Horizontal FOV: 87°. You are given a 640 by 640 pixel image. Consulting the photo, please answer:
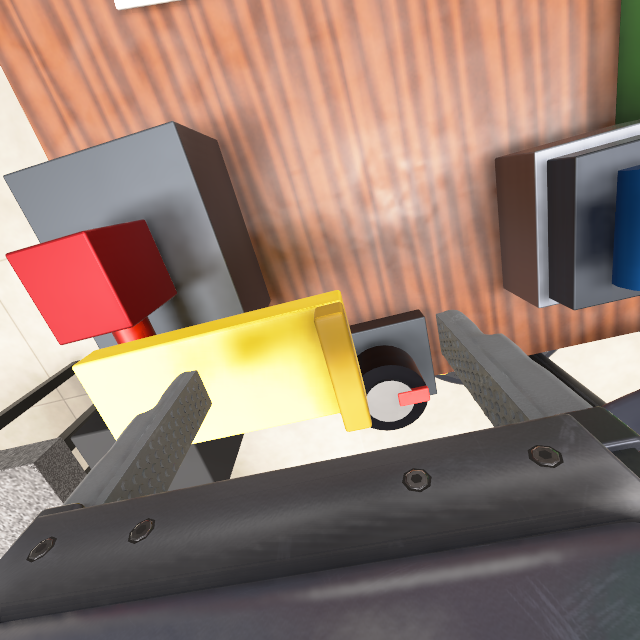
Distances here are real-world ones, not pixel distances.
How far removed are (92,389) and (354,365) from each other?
6.09 inches

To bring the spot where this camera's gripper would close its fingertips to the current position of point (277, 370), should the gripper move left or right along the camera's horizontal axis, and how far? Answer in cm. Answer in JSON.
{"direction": "left", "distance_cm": 2.3}

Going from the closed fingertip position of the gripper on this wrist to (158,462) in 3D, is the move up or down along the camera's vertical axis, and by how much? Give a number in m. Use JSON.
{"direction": "down", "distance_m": 0.030}

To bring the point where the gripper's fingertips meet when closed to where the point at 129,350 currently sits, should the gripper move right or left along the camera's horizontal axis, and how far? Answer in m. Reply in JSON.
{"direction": "left", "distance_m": 0.107}

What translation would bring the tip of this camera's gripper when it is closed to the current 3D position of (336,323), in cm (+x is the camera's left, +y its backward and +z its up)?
(-0.9, -0.6, 1.7)

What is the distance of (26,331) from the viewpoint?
1335 mm

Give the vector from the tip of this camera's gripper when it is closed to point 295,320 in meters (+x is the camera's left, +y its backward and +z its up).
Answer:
(0.012, -0.025, 0.019)

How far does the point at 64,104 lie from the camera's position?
371 millimetres

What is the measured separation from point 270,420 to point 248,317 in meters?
0.065

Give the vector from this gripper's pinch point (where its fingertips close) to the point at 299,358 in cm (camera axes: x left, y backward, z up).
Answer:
(1.0, -3.3, -0.3)

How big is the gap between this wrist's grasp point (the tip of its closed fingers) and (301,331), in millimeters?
31

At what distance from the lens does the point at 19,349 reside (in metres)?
1.366

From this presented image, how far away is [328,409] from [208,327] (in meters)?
0.085

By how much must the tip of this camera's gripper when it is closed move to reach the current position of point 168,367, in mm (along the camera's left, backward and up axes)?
(85, -36, -8)

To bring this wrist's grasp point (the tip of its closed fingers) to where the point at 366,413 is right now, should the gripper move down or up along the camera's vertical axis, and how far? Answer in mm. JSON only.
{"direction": "down", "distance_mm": 31}

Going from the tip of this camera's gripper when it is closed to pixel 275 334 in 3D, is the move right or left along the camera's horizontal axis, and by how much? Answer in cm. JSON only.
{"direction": "left", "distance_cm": 2.3}

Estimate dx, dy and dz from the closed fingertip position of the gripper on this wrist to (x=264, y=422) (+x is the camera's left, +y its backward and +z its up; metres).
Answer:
(0.033, -0.050, -0.043)

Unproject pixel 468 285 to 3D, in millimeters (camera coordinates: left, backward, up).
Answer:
(-195, -440, 45)

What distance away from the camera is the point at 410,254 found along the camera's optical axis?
1.399 feet

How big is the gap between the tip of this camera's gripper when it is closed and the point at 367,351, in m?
0.268
